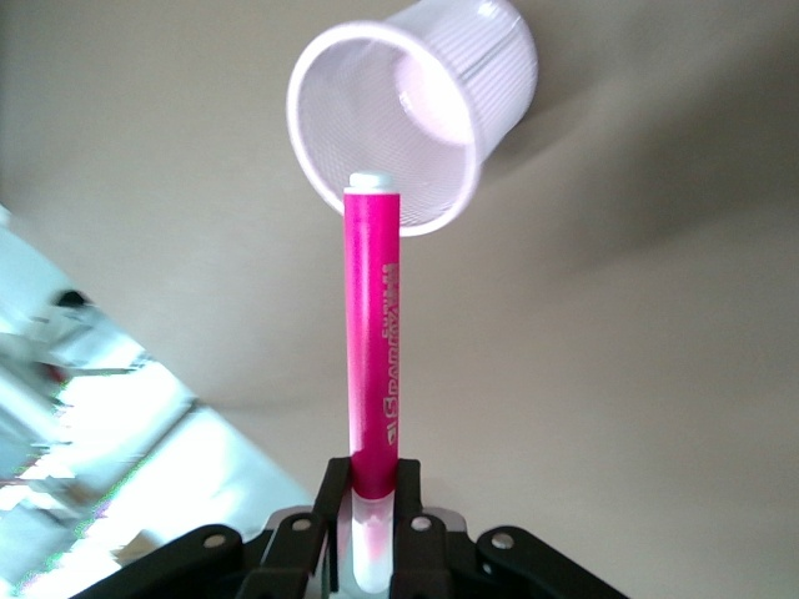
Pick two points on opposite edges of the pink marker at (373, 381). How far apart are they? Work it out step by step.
Real size ≈ 1.4 cm
Endpoints: (348, 381), (397, 381)
Size in pixels = 397 - 348 = 49 px
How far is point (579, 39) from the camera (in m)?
0.223
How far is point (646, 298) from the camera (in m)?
0.295
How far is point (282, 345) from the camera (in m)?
0.527
